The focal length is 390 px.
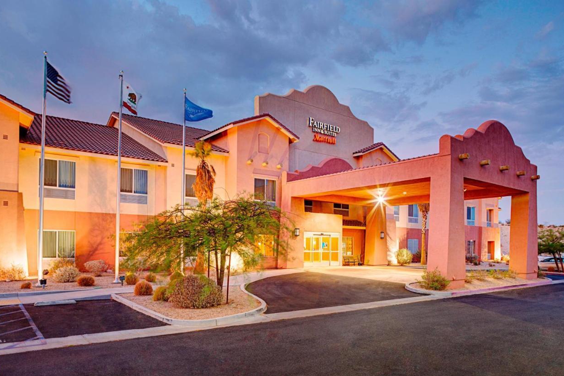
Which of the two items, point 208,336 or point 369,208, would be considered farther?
point 369,208

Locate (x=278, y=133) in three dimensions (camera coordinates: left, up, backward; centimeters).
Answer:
(28, 396, -2826)

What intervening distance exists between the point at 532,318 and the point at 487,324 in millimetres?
2224

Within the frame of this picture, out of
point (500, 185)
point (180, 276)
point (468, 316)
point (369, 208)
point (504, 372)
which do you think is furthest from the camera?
point (369, 208)

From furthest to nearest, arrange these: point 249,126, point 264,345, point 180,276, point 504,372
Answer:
point 249,126, point 180,276, point 264,345, point 504,372

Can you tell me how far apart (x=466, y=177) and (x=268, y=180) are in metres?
13.6

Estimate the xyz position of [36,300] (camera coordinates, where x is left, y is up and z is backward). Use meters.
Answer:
(9.03, -4.14, -14.23)

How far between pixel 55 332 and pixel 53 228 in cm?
1281

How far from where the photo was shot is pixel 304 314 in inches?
492

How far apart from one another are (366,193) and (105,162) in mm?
16440

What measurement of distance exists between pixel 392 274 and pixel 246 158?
12075 mm

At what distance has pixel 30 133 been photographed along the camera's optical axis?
69.7ft

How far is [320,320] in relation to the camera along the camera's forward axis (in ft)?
38.2

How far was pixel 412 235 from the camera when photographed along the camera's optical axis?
38.5 metres

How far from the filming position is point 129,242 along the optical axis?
50.0ft

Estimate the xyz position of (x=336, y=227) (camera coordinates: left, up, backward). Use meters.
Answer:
(-4.23, -3.00, -29.74)

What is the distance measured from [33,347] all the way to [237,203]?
6830 millimetres

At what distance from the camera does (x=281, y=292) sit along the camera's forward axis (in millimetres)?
16618

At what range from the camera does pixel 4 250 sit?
18.4 meters

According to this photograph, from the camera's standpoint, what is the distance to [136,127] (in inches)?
1050

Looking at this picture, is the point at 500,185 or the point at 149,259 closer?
the point at 149,259

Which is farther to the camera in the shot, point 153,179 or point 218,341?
point 153,179

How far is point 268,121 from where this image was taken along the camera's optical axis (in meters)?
27.5
